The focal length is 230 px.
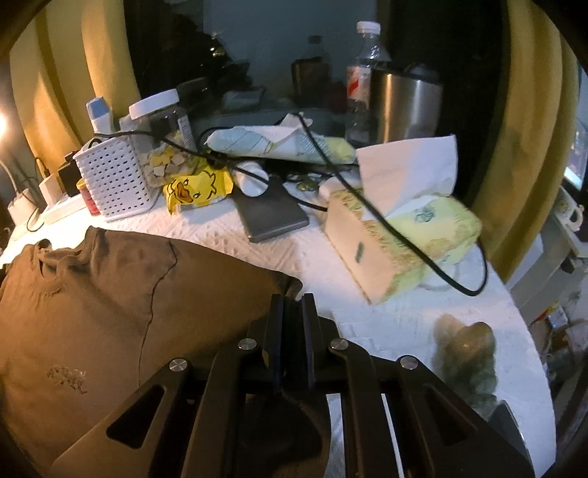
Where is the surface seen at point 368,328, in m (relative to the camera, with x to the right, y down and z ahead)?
(0.056, 0.064, 0.148)

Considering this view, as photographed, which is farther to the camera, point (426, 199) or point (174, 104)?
point (174, 104)

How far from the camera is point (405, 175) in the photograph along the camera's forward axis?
0.137m

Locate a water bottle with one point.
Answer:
[362, 77]

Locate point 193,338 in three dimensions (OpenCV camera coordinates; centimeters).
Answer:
(-6.2, 6.3, 12.6)

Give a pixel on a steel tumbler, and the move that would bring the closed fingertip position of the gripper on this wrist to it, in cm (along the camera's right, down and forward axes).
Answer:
(404, 107), offset (11.9, -17.6, 5.7)

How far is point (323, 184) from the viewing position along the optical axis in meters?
0.246

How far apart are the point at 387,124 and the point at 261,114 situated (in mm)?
377

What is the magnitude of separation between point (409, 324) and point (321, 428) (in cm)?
9.9

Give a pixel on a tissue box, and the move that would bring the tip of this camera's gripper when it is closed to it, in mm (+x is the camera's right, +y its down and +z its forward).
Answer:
(369,248), offset (53, -31, 20)

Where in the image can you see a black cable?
[368, 206]

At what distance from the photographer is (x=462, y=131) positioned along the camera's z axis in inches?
15.94

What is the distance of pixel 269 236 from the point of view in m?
0.217

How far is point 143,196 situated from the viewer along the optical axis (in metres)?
0.251

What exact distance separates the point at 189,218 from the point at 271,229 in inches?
4.11

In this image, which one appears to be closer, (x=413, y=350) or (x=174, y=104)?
(x=413, y=350)

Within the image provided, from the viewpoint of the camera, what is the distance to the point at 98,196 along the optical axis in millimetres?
224

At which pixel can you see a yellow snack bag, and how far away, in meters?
(197, 188), 0.237 meters

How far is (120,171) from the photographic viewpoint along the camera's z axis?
21.5 cm

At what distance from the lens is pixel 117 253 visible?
17.0 cm

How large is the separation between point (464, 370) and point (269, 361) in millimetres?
125

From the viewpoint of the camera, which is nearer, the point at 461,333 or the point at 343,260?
the point at 461,333
